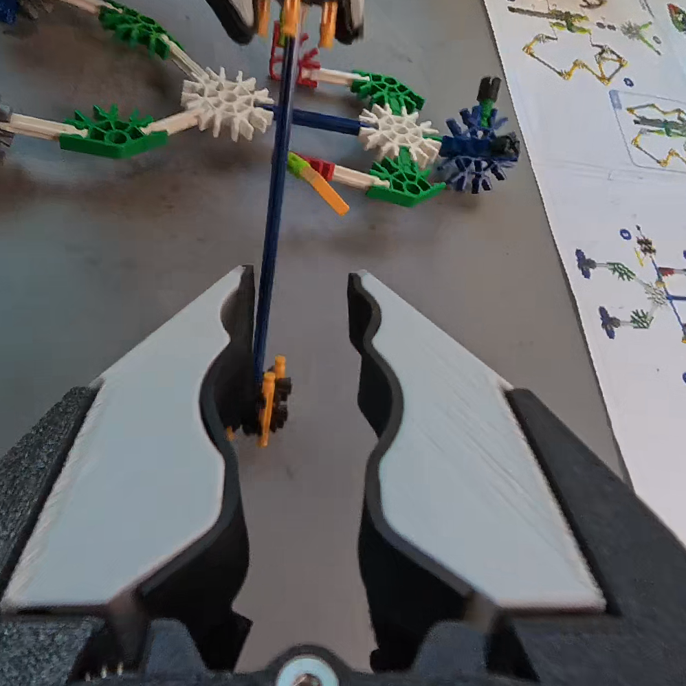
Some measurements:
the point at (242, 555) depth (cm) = 8.0
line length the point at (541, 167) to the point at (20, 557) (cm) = 29.3
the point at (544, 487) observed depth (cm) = 8.0
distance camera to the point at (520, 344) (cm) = 24.3
